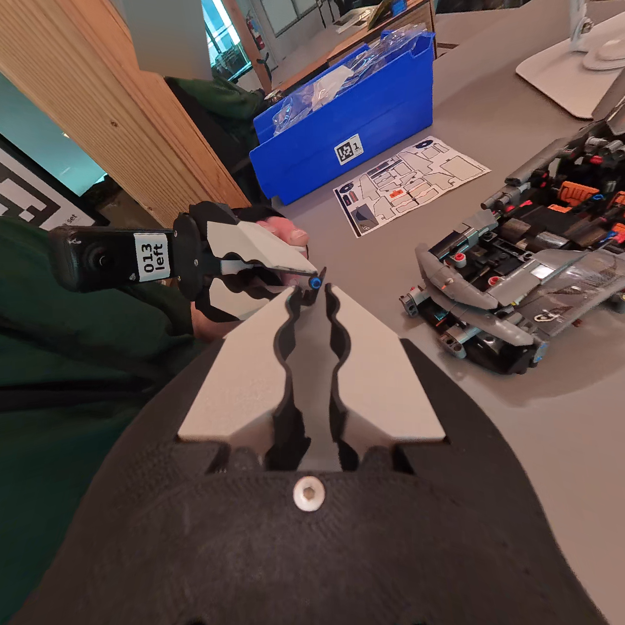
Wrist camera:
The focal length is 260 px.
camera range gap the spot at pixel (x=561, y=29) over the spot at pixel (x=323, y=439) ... 19.5 cm
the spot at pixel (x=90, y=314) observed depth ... 27.6 cm
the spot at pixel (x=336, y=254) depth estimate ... 33.2 cm
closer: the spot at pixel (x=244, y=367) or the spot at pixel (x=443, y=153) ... The spot at pixel (x=244, y=367)
